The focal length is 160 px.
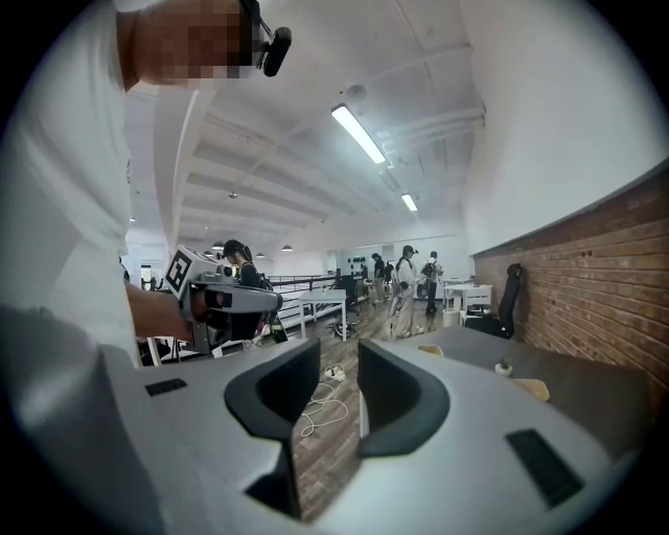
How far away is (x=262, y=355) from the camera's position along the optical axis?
6.6 centimetres

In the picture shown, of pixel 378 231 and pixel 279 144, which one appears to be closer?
pixel 279 144

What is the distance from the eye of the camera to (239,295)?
181 mm

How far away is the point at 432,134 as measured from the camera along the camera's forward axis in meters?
1.444

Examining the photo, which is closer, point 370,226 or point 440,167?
point 440,167

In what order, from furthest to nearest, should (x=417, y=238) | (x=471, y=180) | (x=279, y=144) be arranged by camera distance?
(x=417, y=238) > (x=471, y=180) > (x=279, y=144)

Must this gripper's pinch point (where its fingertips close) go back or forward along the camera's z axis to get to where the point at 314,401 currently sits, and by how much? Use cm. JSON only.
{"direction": "forward", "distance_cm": 108.8}

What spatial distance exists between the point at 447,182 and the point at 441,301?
11.039 ft

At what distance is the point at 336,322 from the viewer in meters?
3.486

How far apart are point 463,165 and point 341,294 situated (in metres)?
3.569

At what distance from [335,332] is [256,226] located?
4.699m

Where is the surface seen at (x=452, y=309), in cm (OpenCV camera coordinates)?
(195.1, 82.8, 236.0)

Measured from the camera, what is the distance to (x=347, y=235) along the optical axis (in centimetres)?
533.8

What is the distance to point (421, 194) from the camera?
392.1cm

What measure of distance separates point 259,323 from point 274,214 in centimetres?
560.3

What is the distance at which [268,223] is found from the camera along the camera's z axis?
5.342m

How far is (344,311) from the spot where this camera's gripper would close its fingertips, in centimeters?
250.5

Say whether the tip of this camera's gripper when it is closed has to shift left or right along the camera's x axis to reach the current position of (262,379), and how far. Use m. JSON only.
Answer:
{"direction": "left", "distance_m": 0.024}

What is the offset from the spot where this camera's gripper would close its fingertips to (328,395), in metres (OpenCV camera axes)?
(-0.112, 1.271, 1.182)

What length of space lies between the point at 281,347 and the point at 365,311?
4391mm

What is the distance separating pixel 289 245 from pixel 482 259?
5800 millimetres

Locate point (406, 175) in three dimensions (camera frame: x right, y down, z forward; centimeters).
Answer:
(141.8, -190.5, 301.2)

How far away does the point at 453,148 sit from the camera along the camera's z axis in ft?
6.634

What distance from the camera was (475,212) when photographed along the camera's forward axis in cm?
269.0

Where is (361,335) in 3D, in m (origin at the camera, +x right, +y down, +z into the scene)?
(0.373, 1.337, 2.696)

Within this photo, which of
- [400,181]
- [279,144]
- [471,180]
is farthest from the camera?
[400,181]

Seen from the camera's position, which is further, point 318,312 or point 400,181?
point 318,312
